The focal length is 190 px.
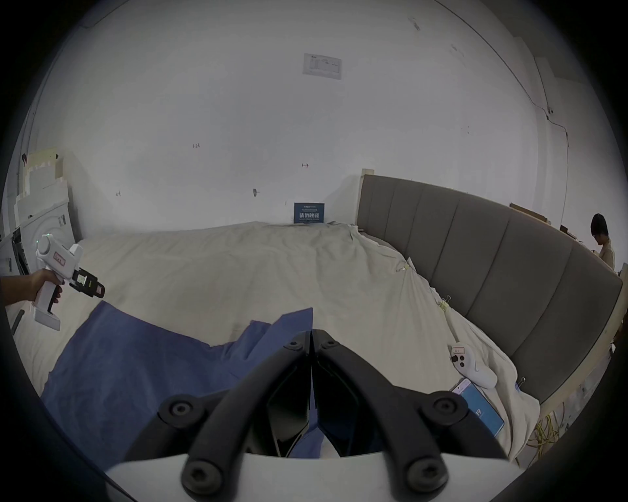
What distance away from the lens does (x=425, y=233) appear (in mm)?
510

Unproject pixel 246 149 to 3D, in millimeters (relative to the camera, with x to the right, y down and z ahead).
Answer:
(-363, -544, 852)

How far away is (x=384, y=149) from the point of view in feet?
3.257

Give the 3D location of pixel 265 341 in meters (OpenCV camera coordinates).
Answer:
(-0.087, 0.161, 0.301)

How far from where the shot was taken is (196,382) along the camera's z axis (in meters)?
0.216

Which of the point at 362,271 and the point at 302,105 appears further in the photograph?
the point at 302,105

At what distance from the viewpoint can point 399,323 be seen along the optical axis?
0.362 m

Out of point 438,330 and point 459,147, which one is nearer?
point 438,330

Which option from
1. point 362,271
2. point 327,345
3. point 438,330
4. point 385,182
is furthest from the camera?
point 385,182

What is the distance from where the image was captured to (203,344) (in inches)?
11.21

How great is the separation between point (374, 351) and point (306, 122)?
1.055 meters

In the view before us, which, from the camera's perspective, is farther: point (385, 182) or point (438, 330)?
point (385, 182)

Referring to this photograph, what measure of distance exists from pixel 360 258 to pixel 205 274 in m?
0.510

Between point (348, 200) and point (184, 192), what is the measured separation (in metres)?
0.980

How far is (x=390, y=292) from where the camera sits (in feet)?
1.504

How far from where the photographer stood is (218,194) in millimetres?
915

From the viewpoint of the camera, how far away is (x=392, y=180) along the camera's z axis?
27.36 inches

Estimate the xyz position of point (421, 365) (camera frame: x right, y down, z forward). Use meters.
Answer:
(0.200, 0.214, 0.268)

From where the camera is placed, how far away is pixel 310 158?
94.5 centimetres

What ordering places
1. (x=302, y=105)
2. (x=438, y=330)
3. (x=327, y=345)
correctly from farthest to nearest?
(x=302, y=105) → (x=438, y=330) → (x=327, y=345)

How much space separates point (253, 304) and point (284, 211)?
2.389 ft

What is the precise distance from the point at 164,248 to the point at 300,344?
2.756ft

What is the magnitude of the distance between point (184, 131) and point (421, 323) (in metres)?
1.308
